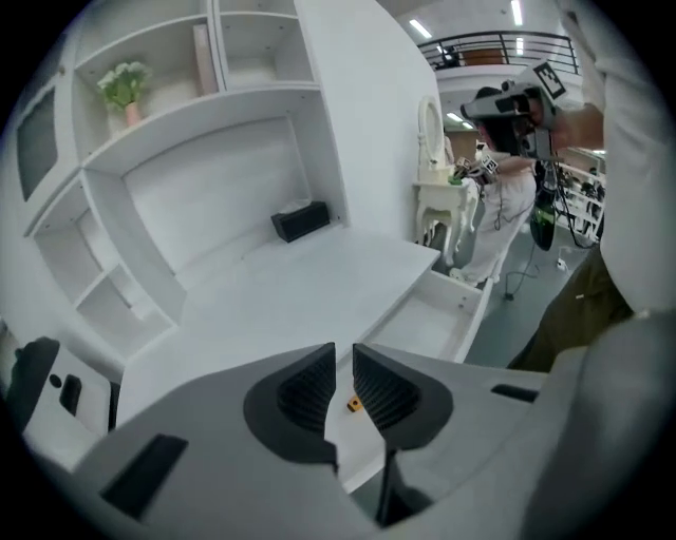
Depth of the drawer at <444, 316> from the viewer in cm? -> around 38.4 centimeters
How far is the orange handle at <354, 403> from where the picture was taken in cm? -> around 26.5 centimeters
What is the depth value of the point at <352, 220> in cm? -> around 94.6 centimeters
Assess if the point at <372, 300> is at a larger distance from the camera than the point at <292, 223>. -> no
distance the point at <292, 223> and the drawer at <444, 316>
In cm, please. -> around 58.2 centimeters
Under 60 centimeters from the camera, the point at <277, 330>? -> yes
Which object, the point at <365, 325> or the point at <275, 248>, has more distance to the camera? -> the point at <275, 248>
